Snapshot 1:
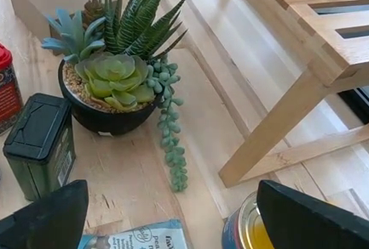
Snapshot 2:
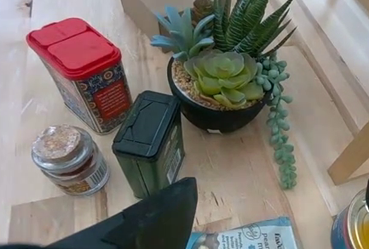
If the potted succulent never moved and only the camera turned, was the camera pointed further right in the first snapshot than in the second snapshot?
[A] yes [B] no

A

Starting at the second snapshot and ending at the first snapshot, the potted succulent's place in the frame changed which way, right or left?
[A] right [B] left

B

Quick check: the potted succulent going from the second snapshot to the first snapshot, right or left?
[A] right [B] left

B

